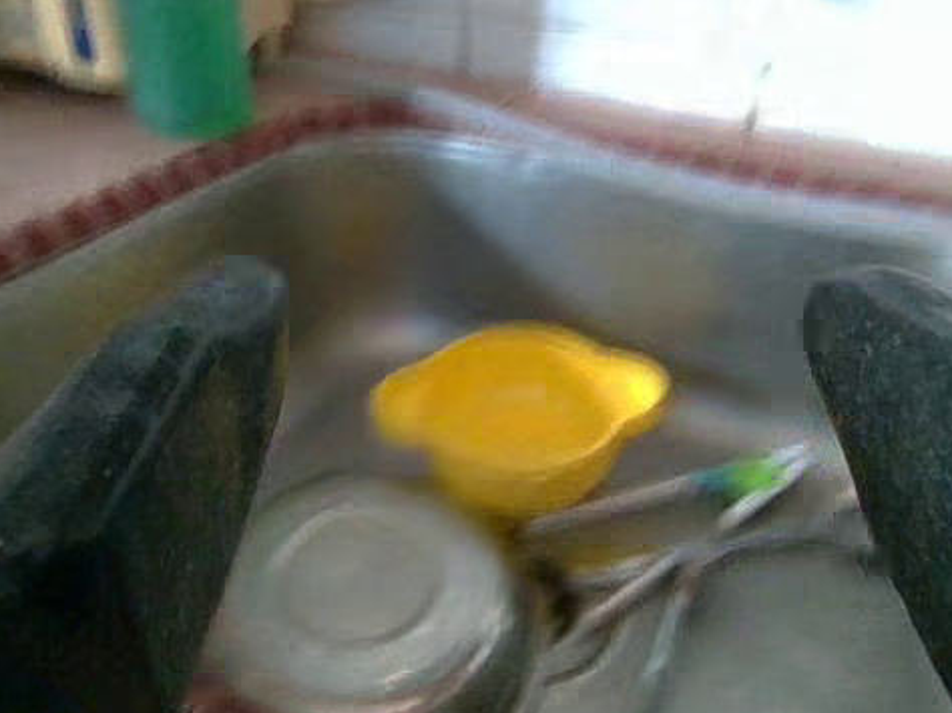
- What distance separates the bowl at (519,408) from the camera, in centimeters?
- About 39.1 centimeters
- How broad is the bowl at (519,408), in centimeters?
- About 10.1 centimeters
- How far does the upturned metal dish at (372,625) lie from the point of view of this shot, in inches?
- About 12.3 inches
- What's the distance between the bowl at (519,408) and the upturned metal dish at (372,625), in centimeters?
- About 12.0 centimeters
